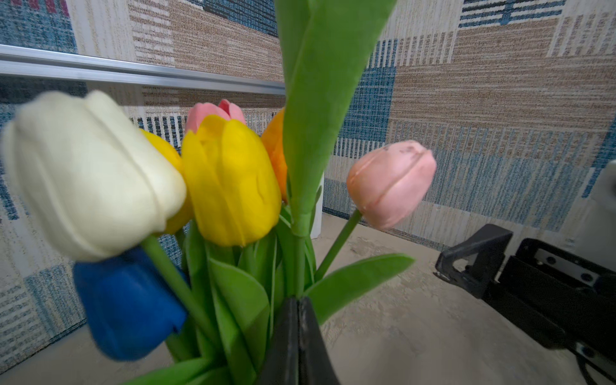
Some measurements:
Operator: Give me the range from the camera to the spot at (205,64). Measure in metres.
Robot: 0.472
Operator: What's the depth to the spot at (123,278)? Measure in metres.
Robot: 0.073
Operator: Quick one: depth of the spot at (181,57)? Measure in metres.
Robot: 0.432
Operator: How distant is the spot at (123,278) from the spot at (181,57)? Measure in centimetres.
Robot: 47.9
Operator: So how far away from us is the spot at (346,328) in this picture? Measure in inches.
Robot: 14.7
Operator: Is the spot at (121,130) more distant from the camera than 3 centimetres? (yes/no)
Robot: Yes.
